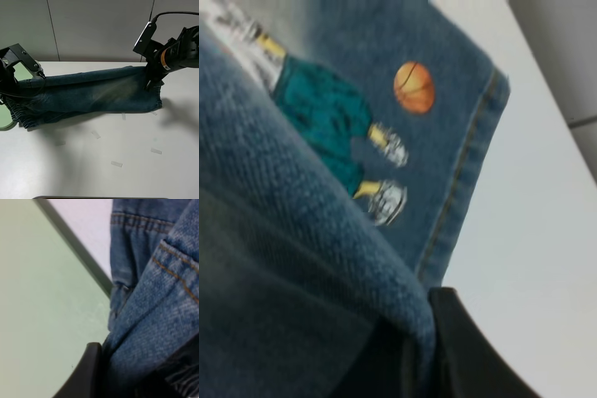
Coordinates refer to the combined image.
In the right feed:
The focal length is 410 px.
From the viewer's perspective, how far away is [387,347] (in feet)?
0.27

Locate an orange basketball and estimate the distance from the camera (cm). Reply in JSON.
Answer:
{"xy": [415, 87], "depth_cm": 20.2}

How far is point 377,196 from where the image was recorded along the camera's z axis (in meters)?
0.19

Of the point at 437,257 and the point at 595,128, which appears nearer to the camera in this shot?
the point at 437,257

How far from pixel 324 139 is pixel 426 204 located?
0.06m

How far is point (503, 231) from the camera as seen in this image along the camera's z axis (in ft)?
0.77

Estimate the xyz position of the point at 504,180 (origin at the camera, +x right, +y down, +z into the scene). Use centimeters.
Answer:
(6.1, -1.1, 23.7)

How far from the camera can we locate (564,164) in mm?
269

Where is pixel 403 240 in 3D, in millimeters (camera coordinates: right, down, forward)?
(3, 19, 192)

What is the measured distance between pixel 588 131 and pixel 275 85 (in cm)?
22.4

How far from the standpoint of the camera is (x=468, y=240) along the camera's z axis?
0.715 ft

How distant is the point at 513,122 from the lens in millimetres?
246

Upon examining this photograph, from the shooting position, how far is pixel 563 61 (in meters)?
0.28

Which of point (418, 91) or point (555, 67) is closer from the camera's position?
point (418, 91)

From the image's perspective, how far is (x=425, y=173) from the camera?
202 millimetres

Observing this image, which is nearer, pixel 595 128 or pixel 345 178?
pixel 345 178

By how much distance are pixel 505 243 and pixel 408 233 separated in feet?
0.23

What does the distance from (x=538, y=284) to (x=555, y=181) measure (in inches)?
2.62
